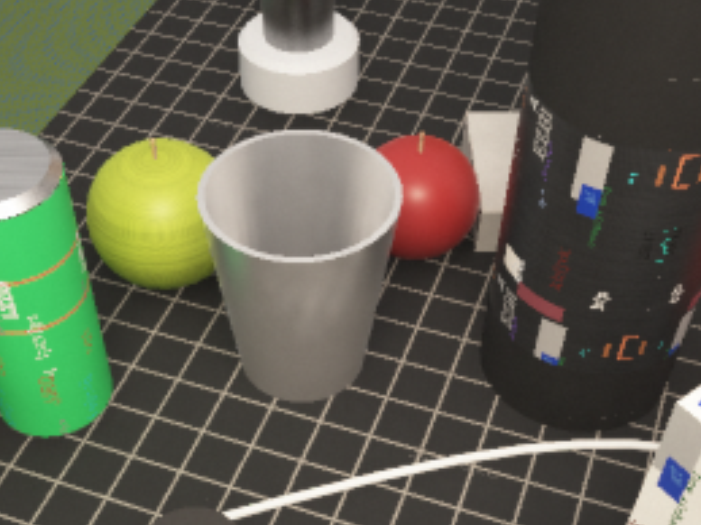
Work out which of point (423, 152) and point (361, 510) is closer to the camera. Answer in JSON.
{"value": "point (361, 510)"}
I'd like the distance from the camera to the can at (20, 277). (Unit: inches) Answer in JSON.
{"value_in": 15.8}
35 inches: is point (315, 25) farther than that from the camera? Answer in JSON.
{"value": false}
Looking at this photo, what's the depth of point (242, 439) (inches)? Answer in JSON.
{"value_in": 18.6}
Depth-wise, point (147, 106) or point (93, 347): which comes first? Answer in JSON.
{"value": "point (93, 347)"}
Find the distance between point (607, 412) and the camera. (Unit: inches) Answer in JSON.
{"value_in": 18.6}
